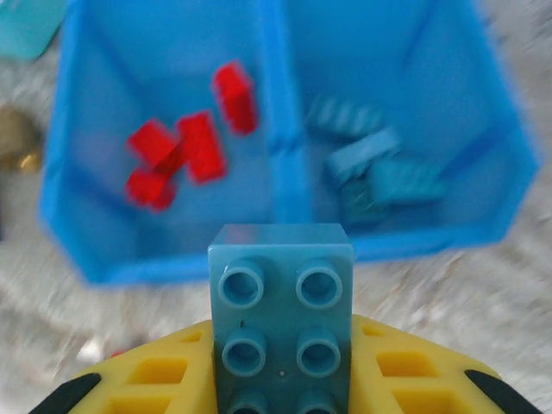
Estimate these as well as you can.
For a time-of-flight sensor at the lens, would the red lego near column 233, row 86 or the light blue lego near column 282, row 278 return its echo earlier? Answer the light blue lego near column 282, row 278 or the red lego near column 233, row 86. the light blue lego
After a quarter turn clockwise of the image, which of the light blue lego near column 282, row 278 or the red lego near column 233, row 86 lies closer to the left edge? the light blue lego
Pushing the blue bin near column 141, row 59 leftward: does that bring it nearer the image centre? no
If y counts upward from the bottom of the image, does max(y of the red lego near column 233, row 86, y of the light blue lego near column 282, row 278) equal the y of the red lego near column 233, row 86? yes
